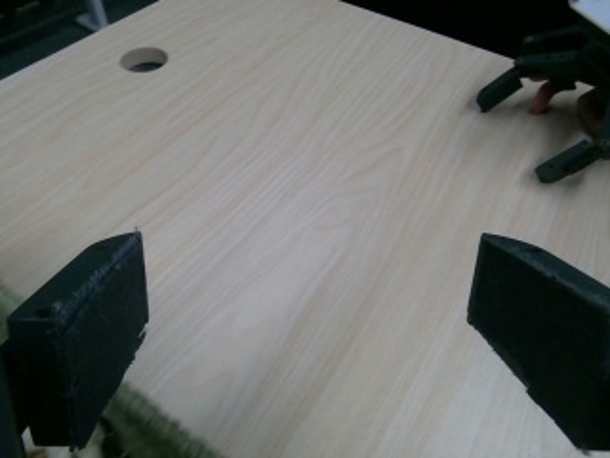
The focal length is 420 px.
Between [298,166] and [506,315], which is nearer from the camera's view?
[506,315]

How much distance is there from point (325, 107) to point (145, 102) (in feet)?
0.558

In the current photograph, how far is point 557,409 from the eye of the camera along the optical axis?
3.00 inches

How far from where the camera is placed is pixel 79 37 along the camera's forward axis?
162.3cm

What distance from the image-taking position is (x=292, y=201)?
12.72 inches

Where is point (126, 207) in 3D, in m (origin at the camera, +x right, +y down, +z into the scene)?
(-0.135, -0.017, 0.305)

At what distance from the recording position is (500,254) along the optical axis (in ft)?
0.294

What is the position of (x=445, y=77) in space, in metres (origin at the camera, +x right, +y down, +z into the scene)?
(0.147, -0.160, 0.447)

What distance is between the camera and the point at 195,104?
1.265 feet

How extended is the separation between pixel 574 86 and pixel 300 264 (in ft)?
1.013

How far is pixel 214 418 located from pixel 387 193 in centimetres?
20.9

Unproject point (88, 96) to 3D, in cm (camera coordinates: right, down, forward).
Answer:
(-20.7, -12.7, 38.0)

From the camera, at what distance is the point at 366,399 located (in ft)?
0.785

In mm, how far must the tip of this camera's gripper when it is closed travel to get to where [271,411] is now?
151

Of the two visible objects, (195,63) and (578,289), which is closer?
(578,289)

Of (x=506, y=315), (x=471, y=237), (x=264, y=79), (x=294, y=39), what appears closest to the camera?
(x=506, y=315)

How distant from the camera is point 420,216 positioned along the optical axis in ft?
1.067

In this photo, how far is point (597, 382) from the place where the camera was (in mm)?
69

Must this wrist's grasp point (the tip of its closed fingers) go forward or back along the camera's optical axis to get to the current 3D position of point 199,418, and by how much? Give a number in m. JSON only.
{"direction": "forward", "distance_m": 0.109}

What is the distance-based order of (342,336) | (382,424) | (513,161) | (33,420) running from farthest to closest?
1. (513,161)
2. (342,336)
3. (382,424)
4. (33,420)

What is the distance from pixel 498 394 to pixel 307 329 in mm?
116

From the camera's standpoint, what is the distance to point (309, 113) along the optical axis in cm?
39.0

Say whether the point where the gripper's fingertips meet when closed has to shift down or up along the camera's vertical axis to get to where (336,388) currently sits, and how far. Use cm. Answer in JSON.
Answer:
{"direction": "down", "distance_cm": 8.5}

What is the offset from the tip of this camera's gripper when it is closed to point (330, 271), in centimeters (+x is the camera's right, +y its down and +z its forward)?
(1.7, 2.2, 17.4)

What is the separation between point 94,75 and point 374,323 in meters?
0.360

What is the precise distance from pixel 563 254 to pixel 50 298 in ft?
1.119

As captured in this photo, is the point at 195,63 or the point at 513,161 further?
the point at 195,63
